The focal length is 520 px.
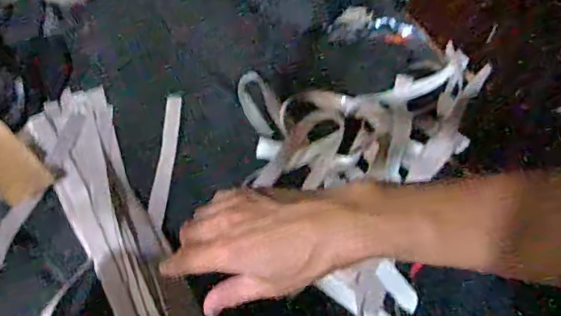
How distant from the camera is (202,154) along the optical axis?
859 mm

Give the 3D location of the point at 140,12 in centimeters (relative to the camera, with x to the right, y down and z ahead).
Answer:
(-27.8, -29.0, 101.7)

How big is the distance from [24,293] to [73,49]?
0.477m

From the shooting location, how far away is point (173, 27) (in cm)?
102.8

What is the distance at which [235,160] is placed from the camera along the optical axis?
33.97 inches

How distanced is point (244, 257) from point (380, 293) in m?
0.442

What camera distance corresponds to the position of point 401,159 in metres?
0.837

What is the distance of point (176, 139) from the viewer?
2.847 ft

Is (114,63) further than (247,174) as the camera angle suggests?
Yes

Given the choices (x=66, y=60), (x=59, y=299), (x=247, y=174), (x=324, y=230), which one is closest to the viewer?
(x=324, y=230)

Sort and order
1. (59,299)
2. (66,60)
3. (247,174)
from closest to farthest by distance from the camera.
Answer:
(59,299) → (247,174) → (66,60)

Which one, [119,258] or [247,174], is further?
[247,174]

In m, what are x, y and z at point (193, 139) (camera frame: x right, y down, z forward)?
(-0.148, -0.032, 0.872)

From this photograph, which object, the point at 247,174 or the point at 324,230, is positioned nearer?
the point at 324,230

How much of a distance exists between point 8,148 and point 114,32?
1.060 feet

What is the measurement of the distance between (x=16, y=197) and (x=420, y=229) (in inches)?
25.66

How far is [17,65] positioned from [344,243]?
78.6cm

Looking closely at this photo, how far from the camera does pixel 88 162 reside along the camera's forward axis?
81.8 centimetres

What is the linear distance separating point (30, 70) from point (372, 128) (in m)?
0.609

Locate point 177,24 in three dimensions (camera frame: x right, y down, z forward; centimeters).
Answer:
(-20.6, -26.6, 102.8)

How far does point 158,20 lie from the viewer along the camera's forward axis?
102.0 cm

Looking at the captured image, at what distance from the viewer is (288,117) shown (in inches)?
35.51

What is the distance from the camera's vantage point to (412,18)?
99.8 cm
